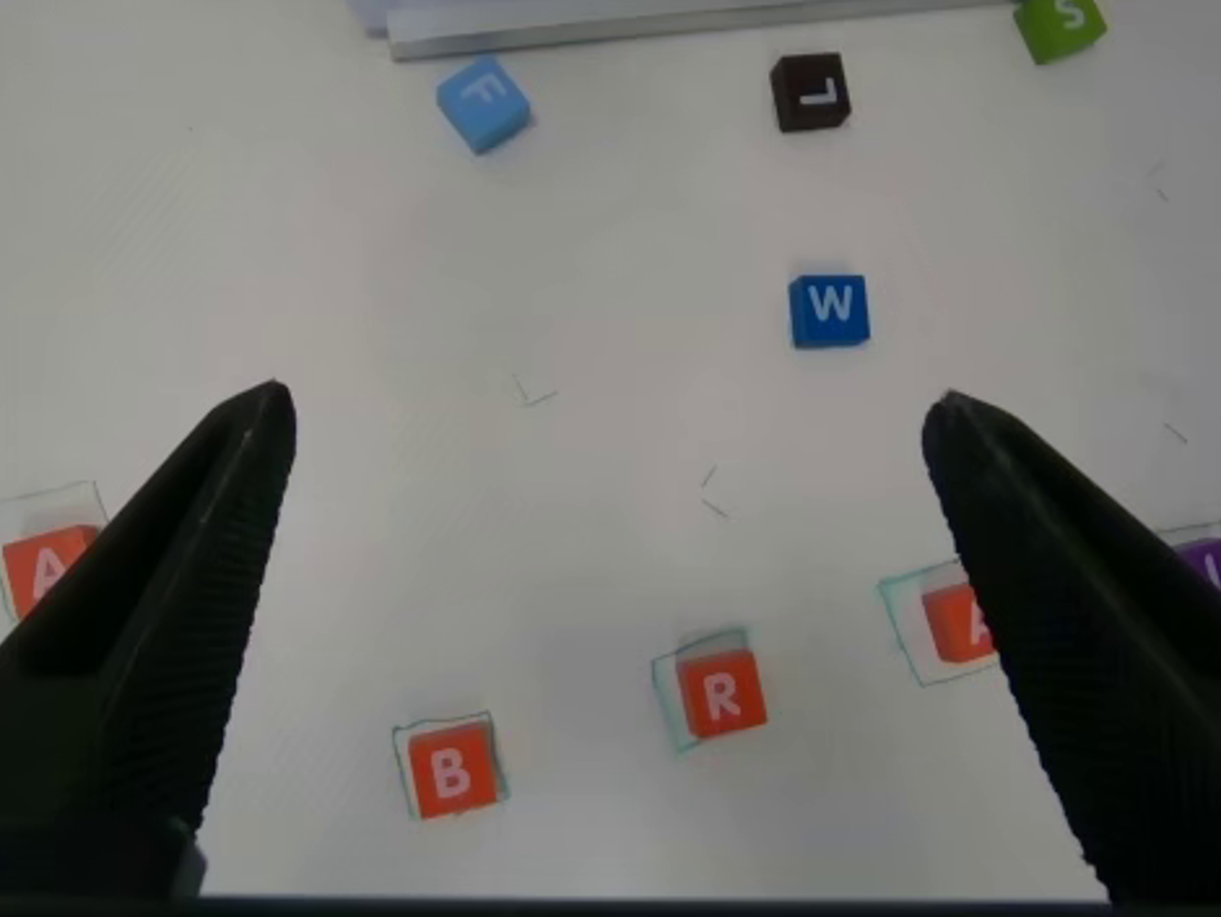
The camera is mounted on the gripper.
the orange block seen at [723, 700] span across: 3 cm
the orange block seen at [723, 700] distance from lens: 34 cm
